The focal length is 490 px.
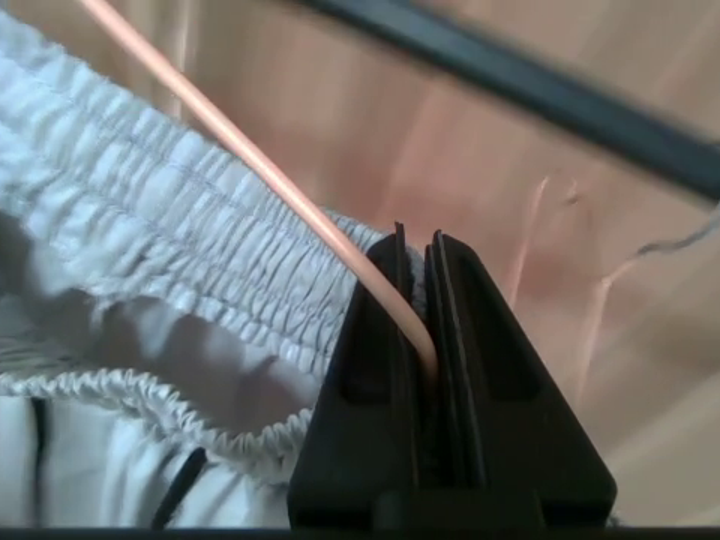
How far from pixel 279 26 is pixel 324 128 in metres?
0.117

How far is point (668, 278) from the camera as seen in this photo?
0.614m

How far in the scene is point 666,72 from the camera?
44.3 cm

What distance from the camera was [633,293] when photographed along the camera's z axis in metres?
0.644

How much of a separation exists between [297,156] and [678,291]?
0.525 meters

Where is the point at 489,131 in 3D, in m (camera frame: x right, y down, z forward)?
(0.140, -0.151, 0.522)

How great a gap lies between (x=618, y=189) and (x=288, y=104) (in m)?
0.389

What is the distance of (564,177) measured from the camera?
1.796 ft

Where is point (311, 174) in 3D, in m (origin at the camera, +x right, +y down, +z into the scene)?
(-0.062, -0.120, 0.615)

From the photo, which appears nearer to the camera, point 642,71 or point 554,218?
point 642,71

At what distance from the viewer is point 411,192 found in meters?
0.603

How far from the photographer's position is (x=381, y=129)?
54.8cm

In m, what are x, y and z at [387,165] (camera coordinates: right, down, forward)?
(0.032, -0.125, 0.581)

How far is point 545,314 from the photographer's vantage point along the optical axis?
0.707 m

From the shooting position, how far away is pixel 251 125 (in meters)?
0.586

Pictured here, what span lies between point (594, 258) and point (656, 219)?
0.284ft

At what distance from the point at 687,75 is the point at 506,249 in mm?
277

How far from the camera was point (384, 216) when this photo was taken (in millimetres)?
641

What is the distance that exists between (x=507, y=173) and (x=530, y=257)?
0.137m
